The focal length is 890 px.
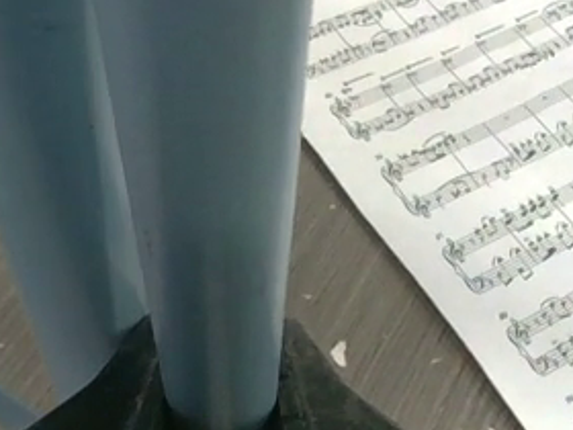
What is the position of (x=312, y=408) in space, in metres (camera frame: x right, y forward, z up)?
(0.003, 0.100, -0.022)

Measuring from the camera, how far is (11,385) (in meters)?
0.327

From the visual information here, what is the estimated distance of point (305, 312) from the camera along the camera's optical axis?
35.3 centimetres

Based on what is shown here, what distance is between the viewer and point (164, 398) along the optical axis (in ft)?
0.350

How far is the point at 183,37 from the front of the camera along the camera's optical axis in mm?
61

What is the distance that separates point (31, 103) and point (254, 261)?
0.027 meters

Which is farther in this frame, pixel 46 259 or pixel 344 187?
pixel 344 187

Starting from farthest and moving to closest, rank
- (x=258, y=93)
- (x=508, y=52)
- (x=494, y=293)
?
(x=508, y=52), (x=494, y=293), (x=258, y=93)

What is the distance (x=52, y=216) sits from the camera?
10.2cm

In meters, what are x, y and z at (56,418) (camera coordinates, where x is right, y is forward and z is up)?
(-0.025, 0.094, -0.022)

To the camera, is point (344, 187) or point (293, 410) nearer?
point (293, 410)

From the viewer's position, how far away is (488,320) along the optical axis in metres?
0.354

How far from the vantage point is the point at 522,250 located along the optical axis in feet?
1.226

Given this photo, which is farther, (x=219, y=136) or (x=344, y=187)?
(x=344, y=187)

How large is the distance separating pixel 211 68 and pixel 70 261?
0.053m

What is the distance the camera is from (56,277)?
0.367 ft

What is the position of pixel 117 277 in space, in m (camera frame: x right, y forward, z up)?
(-0.022, 0.115, -0.008)

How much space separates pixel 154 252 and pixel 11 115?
0.021 meters

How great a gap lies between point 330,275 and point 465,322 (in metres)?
0.056

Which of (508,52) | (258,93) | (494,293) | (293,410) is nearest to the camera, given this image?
(258,93)

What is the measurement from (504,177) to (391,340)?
0.314ft

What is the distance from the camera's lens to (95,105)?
9.1 cm

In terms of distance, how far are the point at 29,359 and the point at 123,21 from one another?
11.51 inches
